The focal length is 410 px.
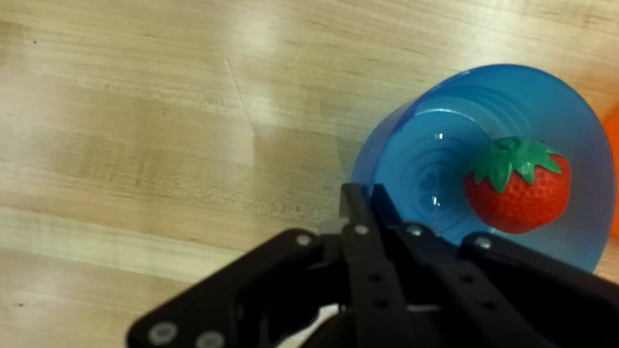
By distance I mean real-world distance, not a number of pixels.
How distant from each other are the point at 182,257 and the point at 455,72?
0.618 ft

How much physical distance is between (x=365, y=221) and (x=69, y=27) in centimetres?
18.7

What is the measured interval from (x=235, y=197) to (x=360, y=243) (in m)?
0.13

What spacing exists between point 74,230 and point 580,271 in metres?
0.24

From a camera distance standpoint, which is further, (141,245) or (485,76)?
(141,245)

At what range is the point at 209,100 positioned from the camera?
0.721 ft

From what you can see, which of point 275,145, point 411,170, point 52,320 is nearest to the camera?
point 411,170

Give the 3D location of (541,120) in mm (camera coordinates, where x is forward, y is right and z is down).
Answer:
(191, 106, -25)

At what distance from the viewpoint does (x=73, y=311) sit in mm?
248

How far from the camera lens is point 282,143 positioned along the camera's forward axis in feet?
0.74

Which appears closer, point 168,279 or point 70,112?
point 70,112

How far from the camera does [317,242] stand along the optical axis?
119 mm

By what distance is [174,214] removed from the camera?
235mm

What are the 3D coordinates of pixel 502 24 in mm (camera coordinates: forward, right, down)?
(216, 101, -78)

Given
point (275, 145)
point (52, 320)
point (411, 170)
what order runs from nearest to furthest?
1. point (411, 170)
2. point (275, 145)
3. point (52, 320)

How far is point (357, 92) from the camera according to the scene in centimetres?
22.2

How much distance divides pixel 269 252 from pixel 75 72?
17.2 cm

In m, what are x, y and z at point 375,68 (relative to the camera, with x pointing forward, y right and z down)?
(0.219, 0.036, -0.057)

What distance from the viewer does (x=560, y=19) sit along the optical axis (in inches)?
8.51

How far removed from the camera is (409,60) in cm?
21.9

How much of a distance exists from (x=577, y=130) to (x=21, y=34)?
276 mm

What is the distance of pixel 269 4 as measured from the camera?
0.686ft

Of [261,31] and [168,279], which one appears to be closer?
[261,31]
